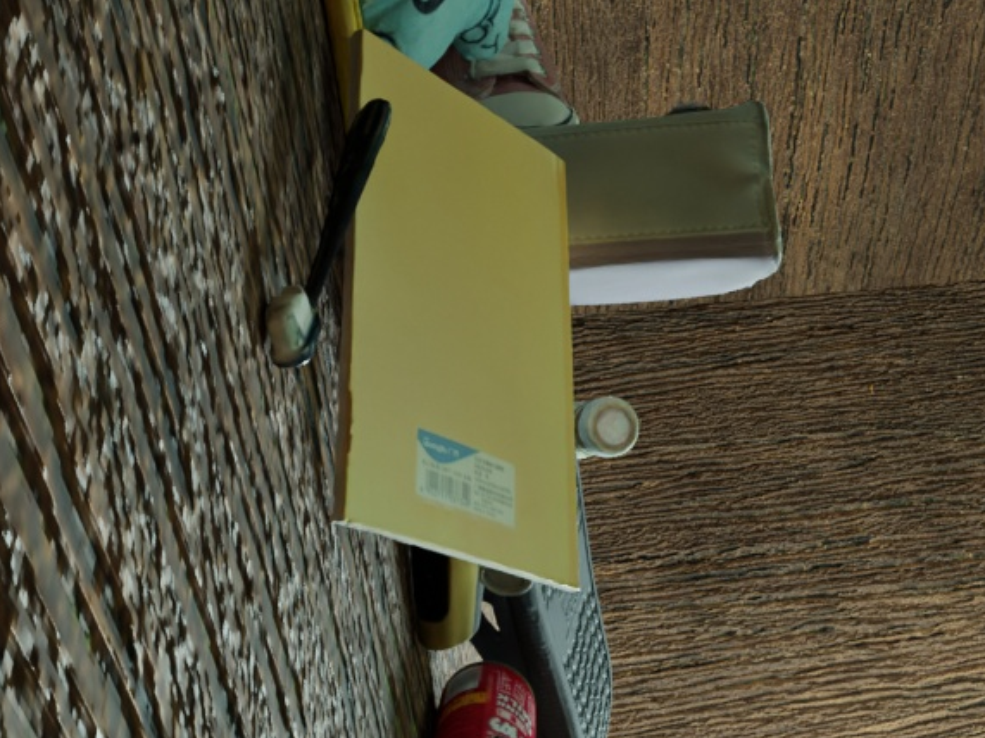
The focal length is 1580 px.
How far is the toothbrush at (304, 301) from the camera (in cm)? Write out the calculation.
Opposite edges: (367, 103), (281, 366)
True size across the view ≈ 9.6 cm
Apparent size = √((367 − 281)² + (366 − 103)²) = 277 px
Distance from the camera = focal length × true size ÷ apparent size = 1580 × 9.6 ÷ 277 = 54.8 cm
